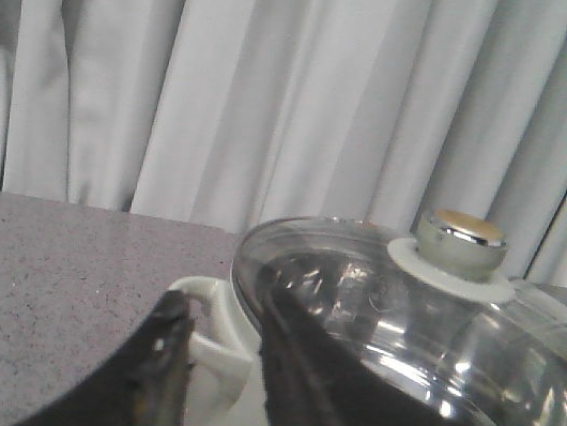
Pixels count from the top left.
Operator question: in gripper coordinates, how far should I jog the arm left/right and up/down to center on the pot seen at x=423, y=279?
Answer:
Right 10.4 cm, then down 6.2 cm
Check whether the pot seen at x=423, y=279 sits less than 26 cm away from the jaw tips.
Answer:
Yes
